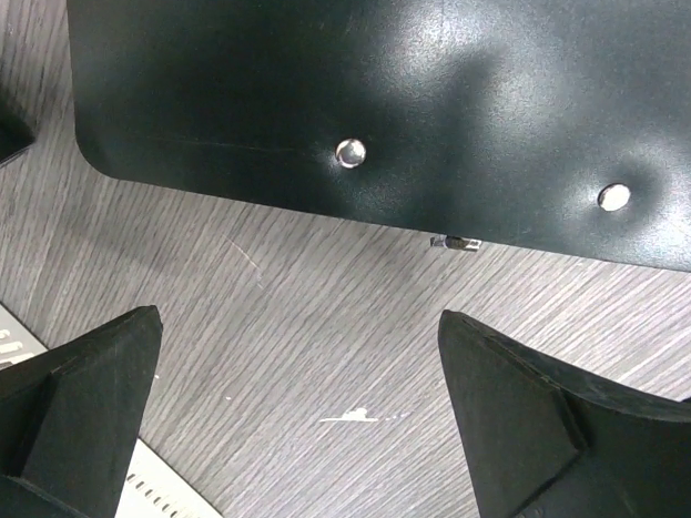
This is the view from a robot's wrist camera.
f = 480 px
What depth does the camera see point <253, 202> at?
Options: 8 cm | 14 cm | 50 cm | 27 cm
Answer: 14 cm
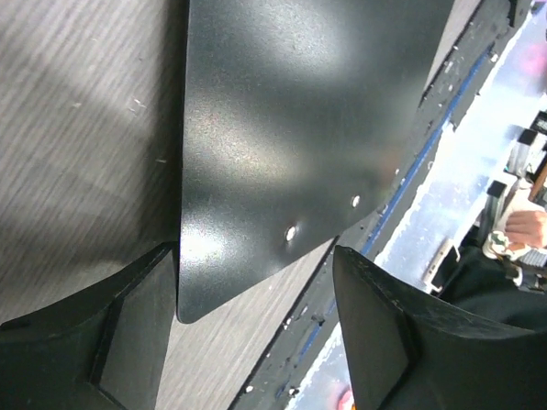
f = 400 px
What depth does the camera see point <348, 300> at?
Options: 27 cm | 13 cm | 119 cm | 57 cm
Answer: 13 cm
